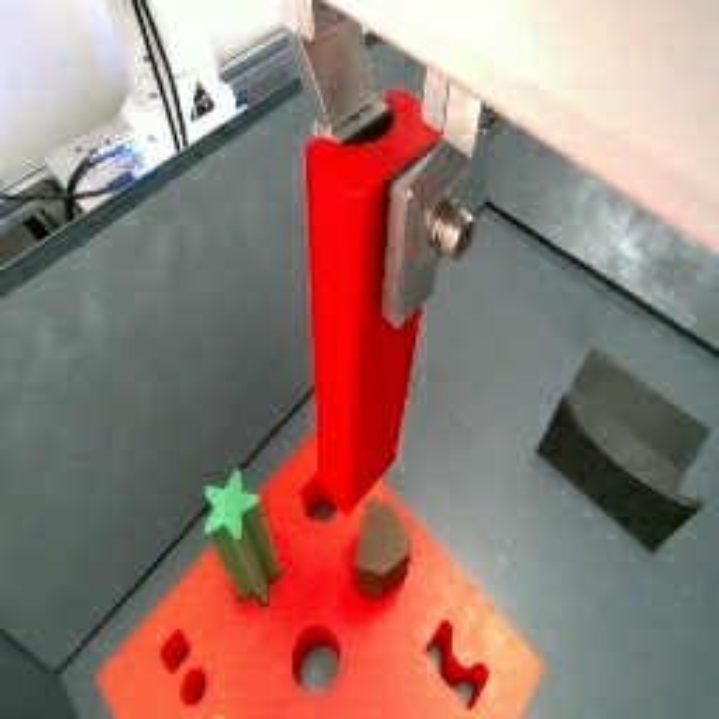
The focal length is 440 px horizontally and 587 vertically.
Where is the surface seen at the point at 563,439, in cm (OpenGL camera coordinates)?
(20.1, -5.5, -41.5)

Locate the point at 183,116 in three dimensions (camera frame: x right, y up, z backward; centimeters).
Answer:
(-20.6, 22.8, -53.9)

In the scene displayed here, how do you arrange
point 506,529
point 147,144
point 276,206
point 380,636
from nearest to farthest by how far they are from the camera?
point 380,636
point 506,529
point 276,206
point 147,144

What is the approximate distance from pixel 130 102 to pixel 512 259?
54.7 cm

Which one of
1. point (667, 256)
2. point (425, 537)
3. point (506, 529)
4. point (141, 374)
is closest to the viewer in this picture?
point (425, 537)

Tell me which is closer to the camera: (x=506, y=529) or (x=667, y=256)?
(x=506, y=529)

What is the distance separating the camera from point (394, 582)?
331 mm

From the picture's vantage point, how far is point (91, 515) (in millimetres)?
367

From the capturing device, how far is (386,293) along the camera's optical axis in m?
0.140

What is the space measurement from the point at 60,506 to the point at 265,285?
231mm

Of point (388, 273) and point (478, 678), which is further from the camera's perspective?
point (478, 678)

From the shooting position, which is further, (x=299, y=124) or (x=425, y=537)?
(x=299, y=124)

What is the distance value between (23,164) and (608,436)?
0.951 metres

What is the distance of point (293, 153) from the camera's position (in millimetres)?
468

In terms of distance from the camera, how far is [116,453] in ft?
1.237

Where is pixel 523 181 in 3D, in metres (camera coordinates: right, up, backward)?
(0.240, 0.189, -0.607)

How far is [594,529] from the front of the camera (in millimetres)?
412

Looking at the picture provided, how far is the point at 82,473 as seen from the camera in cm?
36.3

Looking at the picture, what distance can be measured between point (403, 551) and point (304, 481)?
0.112m

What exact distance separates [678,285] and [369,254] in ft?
1.801

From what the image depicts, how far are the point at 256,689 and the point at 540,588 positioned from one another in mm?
249

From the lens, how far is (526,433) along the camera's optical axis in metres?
0.461

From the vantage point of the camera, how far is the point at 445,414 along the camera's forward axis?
0.474m
